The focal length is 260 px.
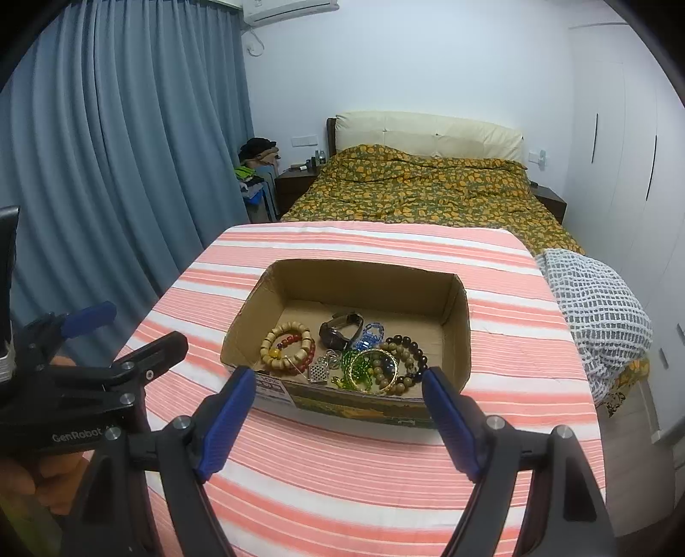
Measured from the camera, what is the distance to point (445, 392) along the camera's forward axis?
3.67 inches

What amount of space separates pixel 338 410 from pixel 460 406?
193 millimetres

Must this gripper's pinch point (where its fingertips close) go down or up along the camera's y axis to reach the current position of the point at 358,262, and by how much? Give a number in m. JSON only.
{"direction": "up", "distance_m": 0.075}

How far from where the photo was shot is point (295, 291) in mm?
388

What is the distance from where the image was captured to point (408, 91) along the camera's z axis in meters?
1.439

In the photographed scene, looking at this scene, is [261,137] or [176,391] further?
[261,137]

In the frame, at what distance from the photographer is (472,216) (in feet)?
4.165

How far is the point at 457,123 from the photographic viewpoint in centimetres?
144.7

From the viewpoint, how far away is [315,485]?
21.0 centimetres

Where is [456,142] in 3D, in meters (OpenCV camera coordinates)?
(0.859, -1.088, 1.520)

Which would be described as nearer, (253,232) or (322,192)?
(253,232)

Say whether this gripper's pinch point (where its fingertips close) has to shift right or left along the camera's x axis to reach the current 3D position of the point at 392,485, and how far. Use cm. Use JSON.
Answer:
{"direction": "right", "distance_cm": 5.3}

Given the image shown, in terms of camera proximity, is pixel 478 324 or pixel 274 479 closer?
pixel 274 479

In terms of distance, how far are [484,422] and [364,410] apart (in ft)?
0.593

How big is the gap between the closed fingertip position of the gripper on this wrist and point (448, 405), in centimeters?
5.9

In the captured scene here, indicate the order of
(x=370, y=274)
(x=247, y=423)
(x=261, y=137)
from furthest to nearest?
(x=261, y=137) > (x=370, y=274) > (x=247, y=423)

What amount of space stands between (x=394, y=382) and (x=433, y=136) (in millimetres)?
1873

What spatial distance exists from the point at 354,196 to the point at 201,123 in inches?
44.53

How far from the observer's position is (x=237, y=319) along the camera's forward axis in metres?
0.300

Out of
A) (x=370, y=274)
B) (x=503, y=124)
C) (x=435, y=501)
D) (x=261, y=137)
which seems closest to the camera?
(x=435, y=501)

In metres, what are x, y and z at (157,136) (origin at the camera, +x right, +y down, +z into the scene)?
(-1.014, -0.875, 1.002)

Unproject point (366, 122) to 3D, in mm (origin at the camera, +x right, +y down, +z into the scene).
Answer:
(213, -1265, 1638)

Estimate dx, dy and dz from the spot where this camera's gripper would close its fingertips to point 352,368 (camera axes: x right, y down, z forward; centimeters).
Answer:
(1.7, 5.4, 17.4)

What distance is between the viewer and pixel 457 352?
0.272 m

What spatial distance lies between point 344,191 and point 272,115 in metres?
1.047

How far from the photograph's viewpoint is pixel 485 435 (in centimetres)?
6.8

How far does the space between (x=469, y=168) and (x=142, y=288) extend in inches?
85.74
